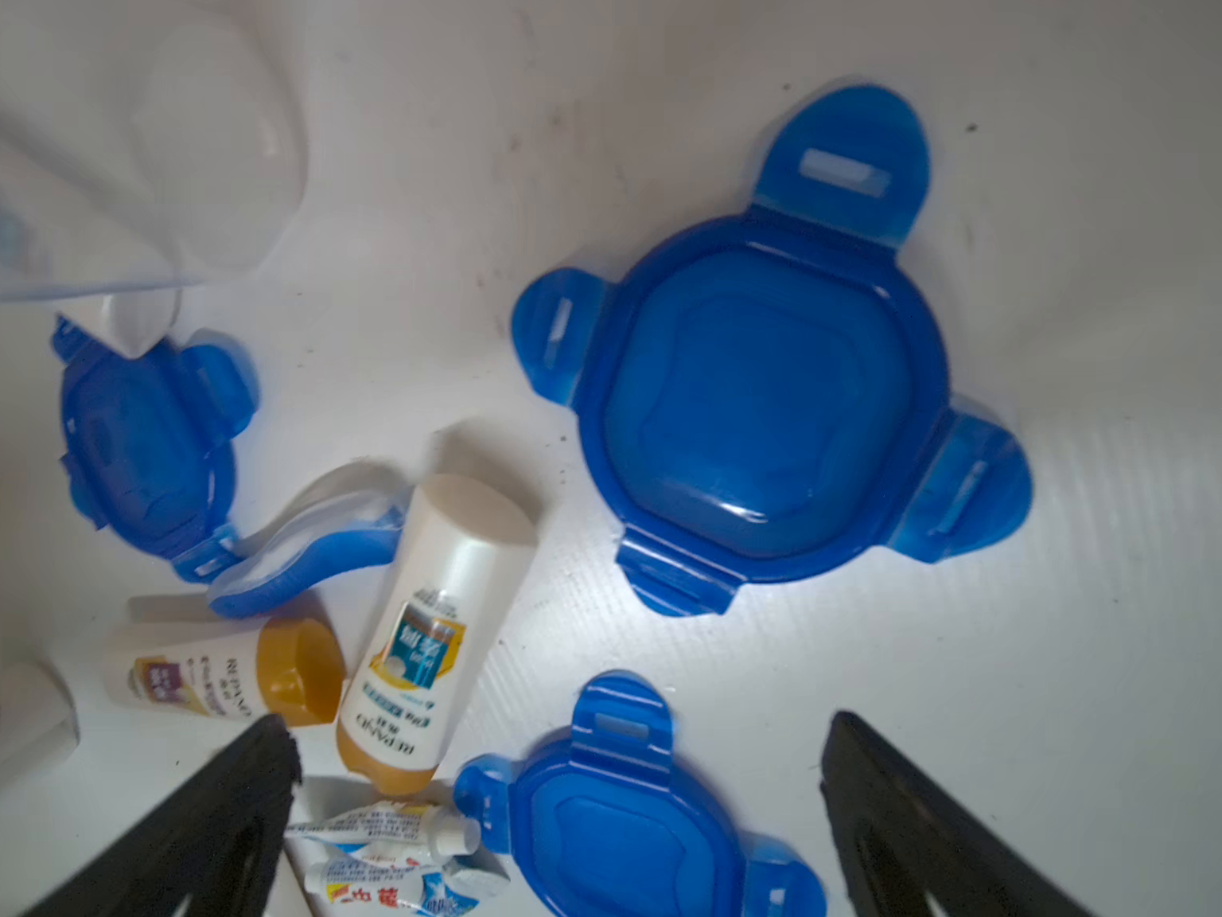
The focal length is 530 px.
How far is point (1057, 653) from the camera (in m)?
0.14
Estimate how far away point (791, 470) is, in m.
0.14
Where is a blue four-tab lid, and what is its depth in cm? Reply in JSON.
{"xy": [151, 414], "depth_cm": 20.7}
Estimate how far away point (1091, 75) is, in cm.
10.6
